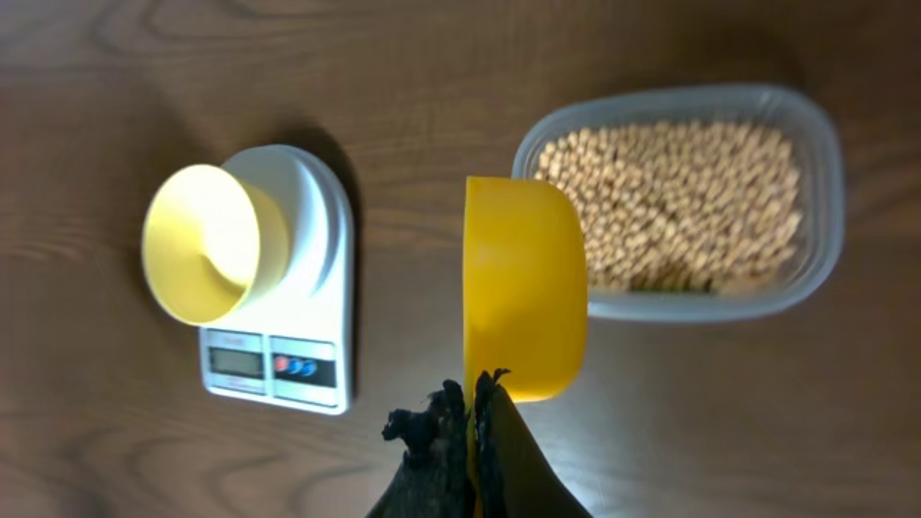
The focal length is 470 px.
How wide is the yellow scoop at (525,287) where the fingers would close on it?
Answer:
Roughly 1.2 in.
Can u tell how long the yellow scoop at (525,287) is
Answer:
Roughly 2.1 in.
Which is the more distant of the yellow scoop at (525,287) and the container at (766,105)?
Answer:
The container.
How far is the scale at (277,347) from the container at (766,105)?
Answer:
Roughly 14.9 in.
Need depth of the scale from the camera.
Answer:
Roughly 15.5 in.
